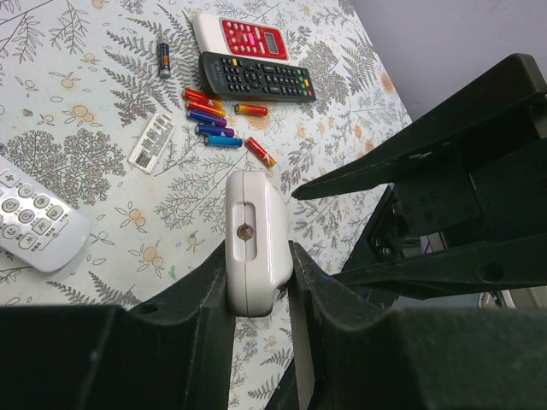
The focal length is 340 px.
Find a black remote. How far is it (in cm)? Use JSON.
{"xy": [231, 77], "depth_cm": 35.5}
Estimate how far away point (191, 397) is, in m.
0.069
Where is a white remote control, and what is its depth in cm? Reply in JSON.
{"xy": [43, 231], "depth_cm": 22.3}
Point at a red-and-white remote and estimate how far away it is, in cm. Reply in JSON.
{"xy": [219, 34], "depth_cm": 36.5}
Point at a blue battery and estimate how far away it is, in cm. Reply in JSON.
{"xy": [211, 140], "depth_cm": 34.4}
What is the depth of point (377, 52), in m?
0.683
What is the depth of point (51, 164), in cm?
25.4
